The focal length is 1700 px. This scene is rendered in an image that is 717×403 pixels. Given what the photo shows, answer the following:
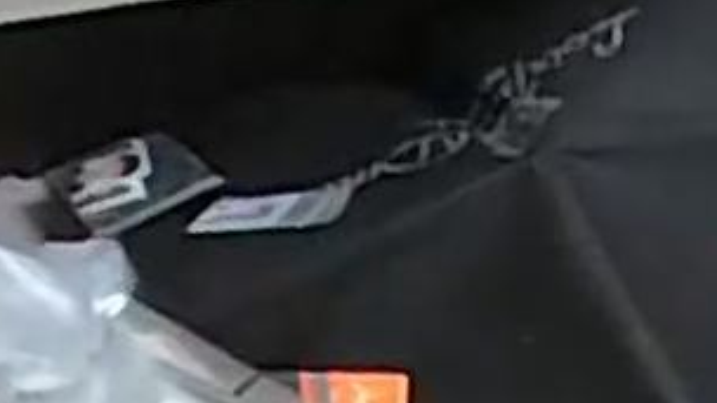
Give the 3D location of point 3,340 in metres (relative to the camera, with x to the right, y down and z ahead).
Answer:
(-0.125, 0.049, 0.589)

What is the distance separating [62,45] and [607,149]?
227 millimetres

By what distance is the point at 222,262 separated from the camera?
67.9 cm

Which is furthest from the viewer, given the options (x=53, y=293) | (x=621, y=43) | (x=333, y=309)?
(x=621, y=43)

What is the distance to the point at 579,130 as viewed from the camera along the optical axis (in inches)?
27.24

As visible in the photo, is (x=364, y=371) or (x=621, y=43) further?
(x=621, y=43)

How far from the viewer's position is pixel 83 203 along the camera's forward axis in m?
0.743

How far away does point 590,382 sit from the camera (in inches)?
24.32

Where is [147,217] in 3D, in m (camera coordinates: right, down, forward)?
(-0.089, 0.007, 0.715)

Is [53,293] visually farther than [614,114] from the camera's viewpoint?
No

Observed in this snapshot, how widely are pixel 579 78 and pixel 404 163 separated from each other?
8.3 cm

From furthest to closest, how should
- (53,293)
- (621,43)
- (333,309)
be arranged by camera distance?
(621,43) > (333,309) > (53,293)

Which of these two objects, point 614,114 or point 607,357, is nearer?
point 607,357

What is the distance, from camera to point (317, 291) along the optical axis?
0.668m

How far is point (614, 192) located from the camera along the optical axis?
68.0 cm

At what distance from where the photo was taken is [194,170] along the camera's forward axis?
29.30 inches

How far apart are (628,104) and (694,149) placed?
33 millimetres

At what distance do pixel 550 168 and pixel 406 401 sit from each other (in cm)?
11.1

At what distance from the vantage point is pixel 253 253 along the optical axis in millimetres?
679

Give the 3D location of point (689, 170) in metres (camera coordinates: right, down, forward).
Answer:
(0.137, -0.013, 0.712)

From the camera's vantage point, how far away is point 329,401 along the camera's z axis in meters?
0.635

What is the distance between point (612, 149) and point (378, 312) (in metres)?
0.122

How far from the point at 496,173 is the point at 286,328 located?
0.105 meters
